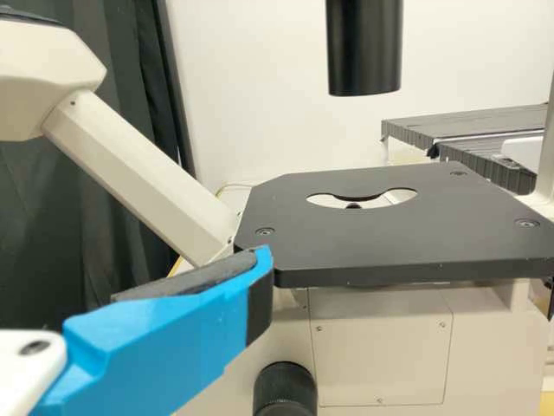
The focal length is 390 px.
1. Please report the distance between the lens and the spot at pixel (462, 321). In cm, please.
22.0 cm
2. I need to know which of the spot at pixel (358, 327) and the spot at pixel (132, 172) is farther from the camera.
The spot at pixel (132, 172)
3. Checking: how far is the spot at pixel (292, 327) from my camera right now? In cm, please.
23.4 cm
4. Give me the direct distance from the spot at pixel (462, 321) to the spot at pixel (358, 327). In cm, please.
5.7 cm
